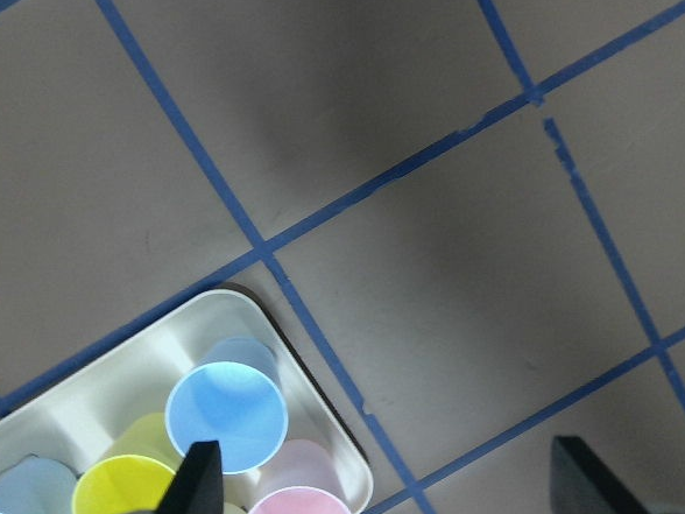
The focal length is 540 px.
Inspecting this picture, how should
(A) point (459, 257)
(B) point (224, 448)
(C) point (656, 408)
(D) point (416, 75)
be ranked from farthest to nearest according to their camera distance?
(C) point (656, 408) > (A) point (459, 257) > (D) point (416, 75) > (B) point (224, 448)

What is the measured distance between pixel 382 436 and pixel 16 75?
1.295 ft

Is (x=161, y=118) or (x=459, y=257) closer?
(x=161, y=118)

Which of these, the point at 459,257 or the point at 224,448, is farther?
the point at 459,257

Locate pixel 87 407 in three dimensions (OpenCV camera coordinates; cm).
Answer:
(-20.2, 11.9, 42.8)

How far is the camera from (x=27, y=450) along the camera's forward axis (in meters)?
0.430

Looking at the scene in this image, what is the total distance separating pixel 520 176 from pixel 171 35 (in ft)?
0.928

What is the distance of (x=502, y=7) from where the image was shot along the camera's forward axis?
0.403 metres

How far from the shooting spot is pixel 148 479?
1.194 feet

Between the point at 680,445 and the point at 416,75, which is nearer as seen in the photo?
the point at 416,75

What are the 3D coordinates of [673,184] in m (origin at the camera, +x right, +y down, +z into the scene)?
(0.269, -0.059, 0.438)

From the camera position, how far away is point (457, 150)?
16.52 inches

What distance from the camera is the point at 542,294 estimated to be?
446 millimetres

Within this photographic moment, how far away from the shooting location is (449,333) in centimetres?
44.6

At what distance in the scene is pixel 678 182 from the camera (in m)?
0.438

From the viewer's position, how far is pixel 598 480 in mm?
120

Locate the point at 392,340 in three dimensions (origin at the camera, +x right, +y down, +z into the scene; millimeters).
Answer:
(41, 69, 443)

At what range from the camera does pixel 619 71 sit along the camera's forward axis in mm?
419

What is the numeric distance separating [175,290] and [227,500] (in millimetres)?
183

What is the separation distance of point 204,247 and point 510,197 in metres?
0.244

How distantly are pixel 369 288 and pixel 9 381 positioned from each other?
29.2 centimetres

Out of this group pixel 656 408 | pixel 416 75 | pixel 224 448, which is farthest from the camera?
pixel 656 408

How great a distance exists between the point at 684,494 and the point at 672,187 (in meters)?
0.281
